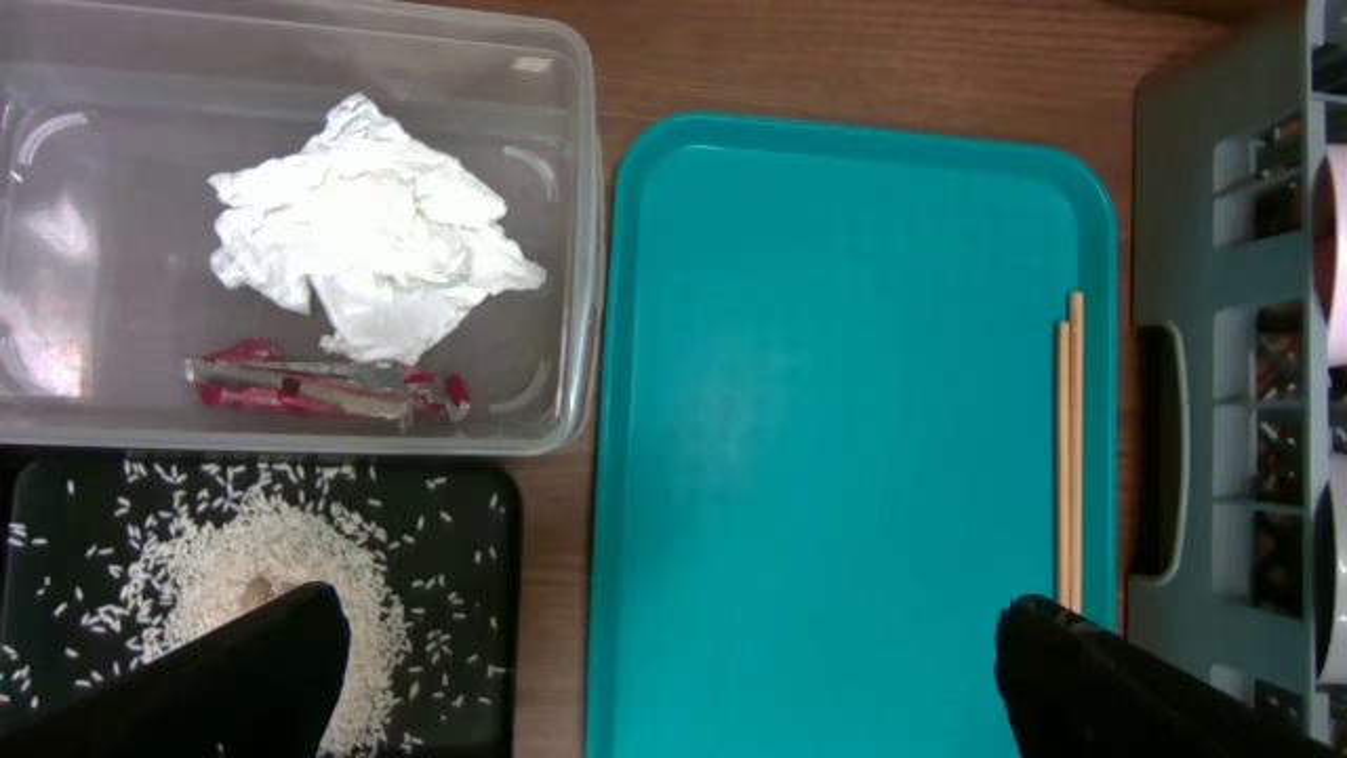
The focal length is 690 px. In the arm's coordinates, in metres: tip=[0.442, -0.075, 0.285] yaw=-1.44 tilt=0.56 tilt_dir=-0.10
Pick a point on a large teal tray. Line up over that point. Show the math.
Large teal tray: at (853, 262)
Going straight down, the gripper lands at: (600, 485)
Error right in the image ≈ 0.146 m
Error up in the image ≈ 0.130 m
Image right, in the arm's axes = (cos(yaw), sin(yaw)) = (cos(-1.44), sin(-1.44)) = (0.130, -0.991)
Image up, in the arm's axes = (-sin(yaw), cos(yaw)) = (0.991, 0.130)
Move = error right · image right + error up · image up = 0.146 · (0.130, -0.991) + 0.130 · (0.991, 0.130) = (0.148, -0.128) m
New position = tip + move = (0.442, -0.075) + (0.148, -0.128) = (0.590, -0.203) m
Distance to move = √(0.148² + (-0.128)²) = 0.196 m
Lined up before the move (within 0.02 m)? 0.196 ≥ 0.02, so no
